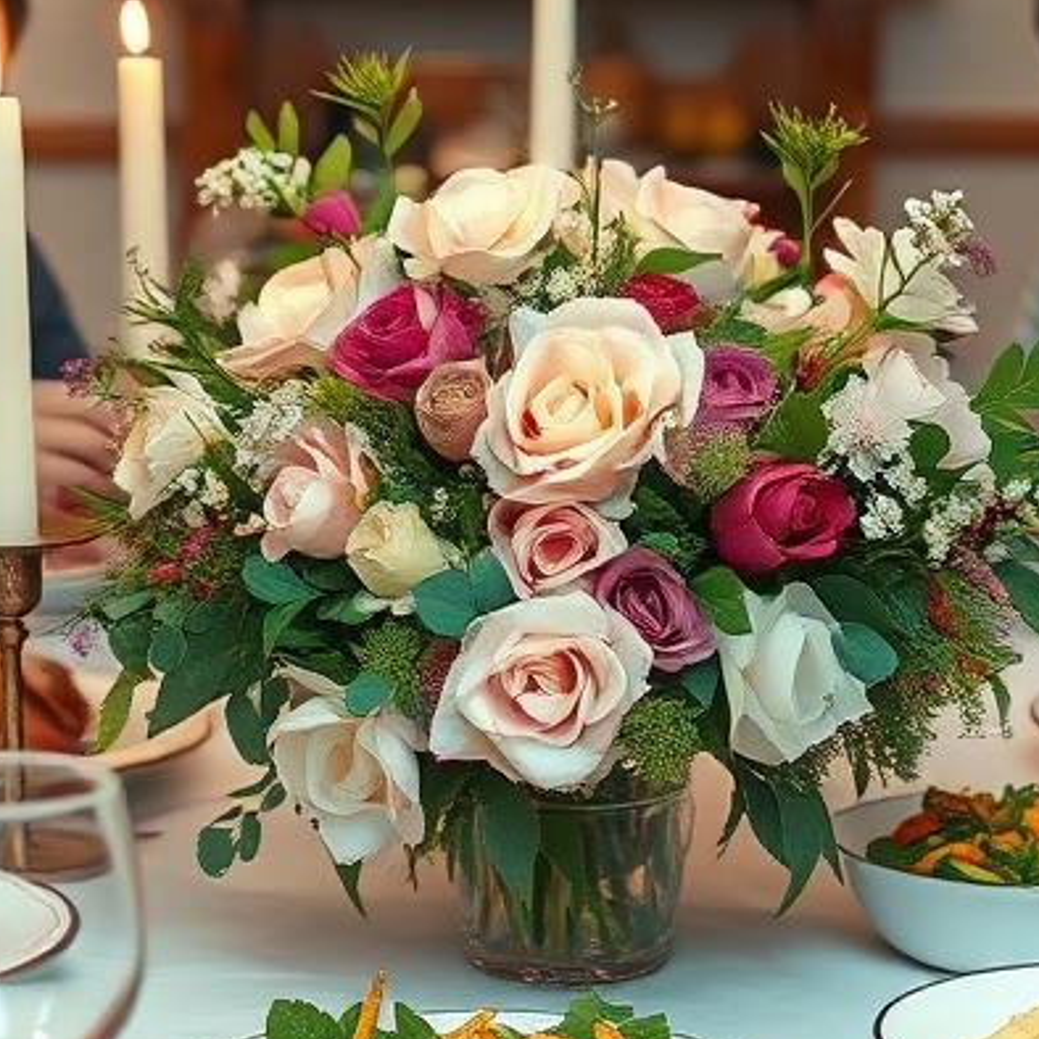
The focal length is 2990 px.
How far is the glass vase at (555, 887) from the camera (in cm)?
141.5
